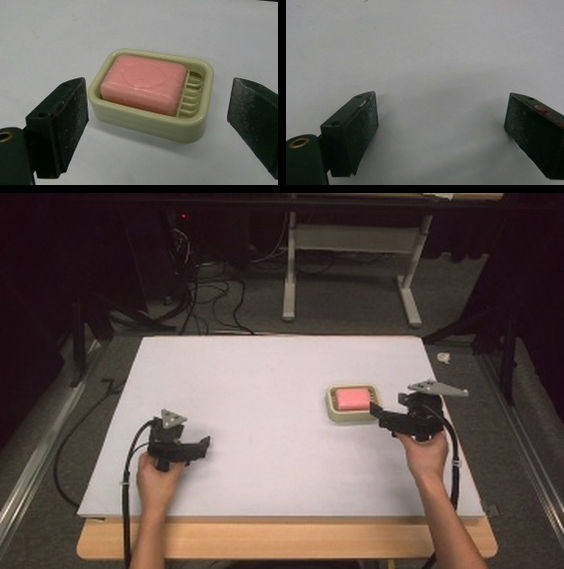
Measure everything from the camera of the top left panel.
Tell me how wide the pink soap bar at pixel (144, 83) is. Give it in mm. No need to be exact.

77

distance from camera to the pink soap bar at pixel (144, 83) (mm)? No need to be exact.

196

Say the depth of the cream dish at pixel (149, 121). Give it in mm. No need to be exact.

192

